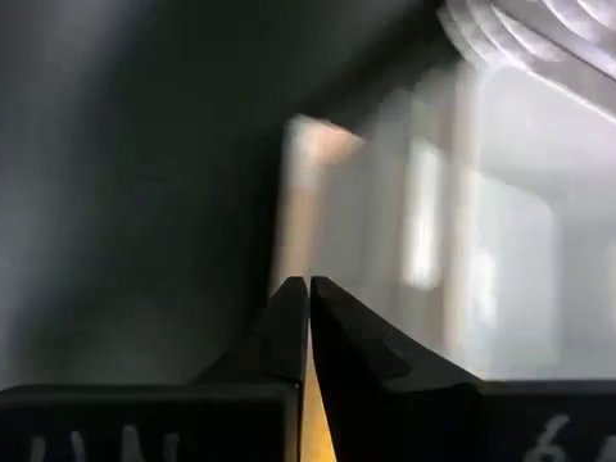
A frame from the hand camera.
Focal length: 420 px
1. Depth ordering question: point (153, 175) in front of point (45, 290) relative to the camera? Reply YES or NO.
NO.
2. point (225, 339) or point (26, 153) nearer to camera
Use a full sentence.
Between point (26, 153) and point (225, 339), the nearer to the camera turns out to be point (26, 153).
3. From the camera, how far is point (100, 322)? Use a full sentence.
The photo places point (100, 322) at a depth of 232 millimeters.
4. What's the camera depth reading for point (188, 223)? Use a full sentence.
The z-distance from the camera to point (188, 223) is 264 millimeters.
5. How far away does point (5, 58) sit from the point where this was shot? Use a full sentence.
Point (5, 58) is at a depth of 221 millimeters.
